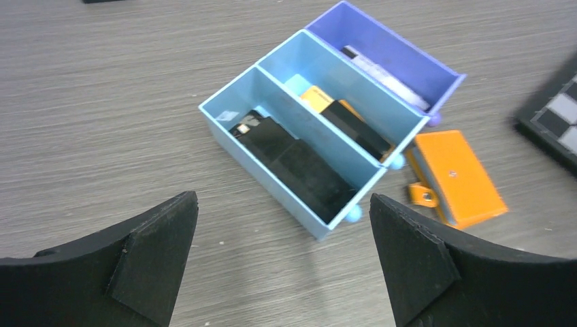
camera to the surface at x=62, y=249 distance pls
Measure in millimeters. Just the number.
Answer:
79
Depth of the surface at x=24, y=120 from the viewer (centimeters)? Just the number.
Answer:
33.7
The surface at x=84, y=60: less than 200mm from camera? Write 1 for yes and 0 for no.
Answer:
0
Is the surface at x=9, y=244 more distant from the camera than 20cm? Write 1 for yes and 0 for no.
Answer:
1
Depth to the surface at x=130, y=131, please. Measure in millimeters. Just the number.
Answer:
340
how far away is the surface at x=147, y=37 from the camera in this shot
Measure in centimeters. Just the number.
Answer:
40.3
